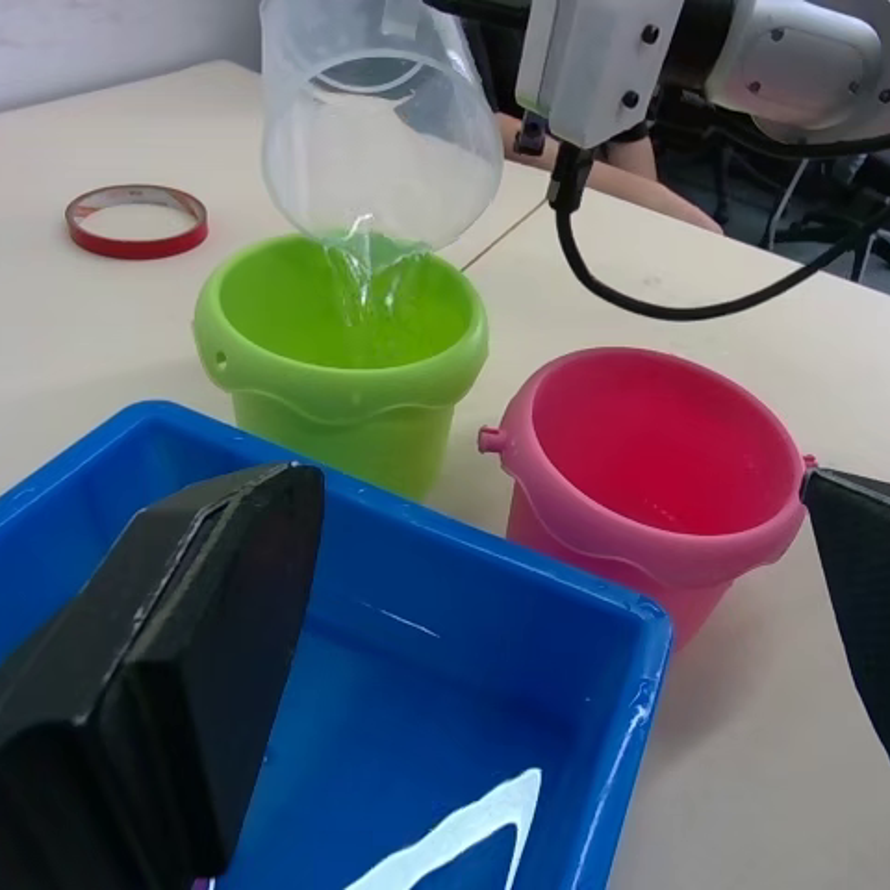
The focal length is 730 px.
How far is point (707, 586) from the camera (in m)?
0.267
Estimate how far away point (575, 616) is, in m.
0.236
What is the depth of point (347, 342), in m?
0.353
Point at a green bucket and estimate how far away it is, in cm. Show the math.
Position in the image: (358, 397)
Endpoints: (204, 287), (464, 394)
Apparent span = sqrt((464 - 204)**2 + (394 - 287)**2) = 281 px
Actual span ~ 11.4 cm
Distance = focal length * actual span / apparent span = 730 * 11.4 / 281 = 29.6 cm
